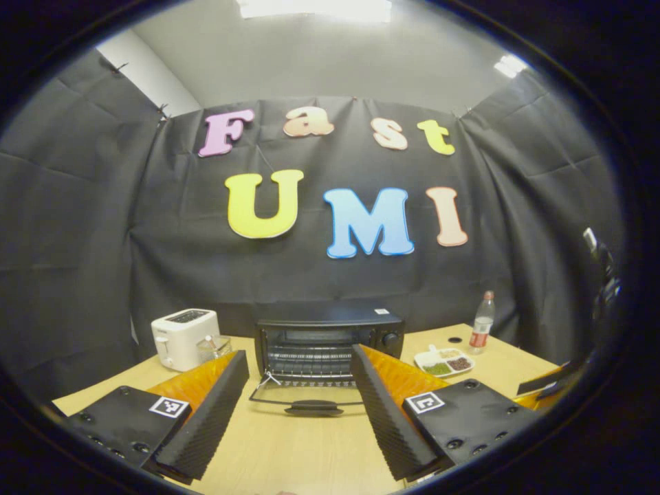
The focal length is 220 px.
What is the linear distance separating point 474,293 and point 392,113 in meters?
1.213

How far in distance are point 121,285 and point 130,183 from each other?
56.4 centimetres

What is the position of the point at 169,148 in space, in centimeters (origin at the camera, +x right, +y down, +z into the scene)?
(-88.6, -66.6, 88.9)

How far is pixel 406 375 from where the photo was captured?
0.097 metres

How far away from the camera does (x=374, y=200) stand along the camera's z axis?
933mm

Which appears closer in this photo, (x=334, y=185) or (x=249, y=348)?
(x=249, y=348)

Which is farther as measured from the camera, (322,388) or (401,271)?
(401,271)

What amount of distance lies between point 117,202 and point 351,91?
2442 mm

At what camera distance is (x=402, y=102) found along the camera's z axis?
121.5cm

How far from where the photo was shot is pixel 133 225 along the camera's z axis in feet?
2.428

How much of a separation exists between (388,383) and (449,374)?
1.792 feet

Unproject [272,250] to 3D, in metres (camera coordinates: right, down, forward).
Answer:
(-0.228, 0.014, 0.852)

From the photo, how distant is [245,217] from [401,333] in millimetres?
752

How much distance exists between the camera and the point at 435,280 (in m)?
0.879

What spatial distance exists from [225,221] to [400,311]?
85.0cm

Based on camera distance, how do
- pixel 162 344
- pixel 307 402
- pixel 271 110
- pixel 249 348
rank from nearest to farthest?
pixel 307 402, pixel 162 344, pixel 249 348, pixel 271 110

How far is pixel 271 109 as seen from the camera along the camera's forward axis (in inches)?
40.63

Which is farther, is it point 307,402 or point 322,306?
point 322,306

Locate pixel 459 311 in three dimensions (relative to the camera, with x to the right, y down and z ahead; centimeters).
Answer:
(61.1, 31.9, 84.8)

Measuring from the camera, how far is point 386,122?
105.1cm

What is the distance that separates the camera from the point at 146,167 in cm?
81.5

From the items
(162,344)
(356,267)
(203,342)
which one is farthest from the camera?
(356,267)

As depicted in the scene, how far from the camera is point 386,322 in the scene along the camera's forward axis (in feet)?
1.571
